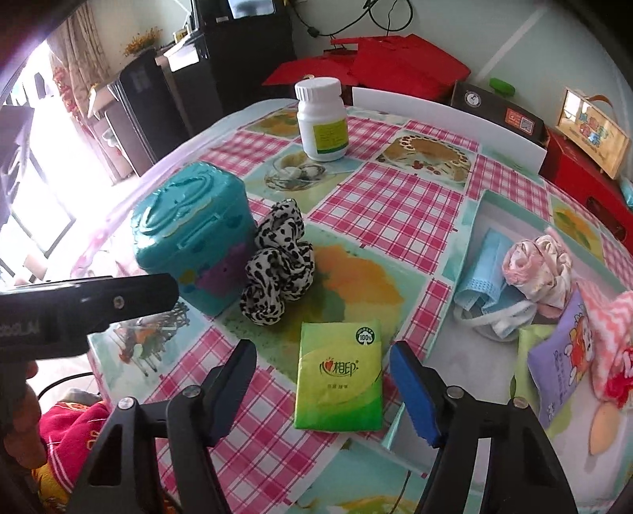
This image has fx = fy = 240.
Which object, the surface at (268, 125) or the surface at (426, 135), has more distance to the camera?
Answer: the surface at (268, 125)
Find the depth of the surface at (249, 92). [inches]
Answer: 21.8 inches
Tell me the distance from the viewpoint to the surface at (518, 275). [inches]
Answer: 4.4 inches
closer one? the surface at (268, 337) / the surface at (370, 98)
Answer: the surface at (268, 337)
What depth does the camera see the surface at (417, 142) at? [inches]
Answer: 11.3 inches
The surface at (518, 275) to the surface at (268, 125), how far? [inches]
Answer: 16.6 inches
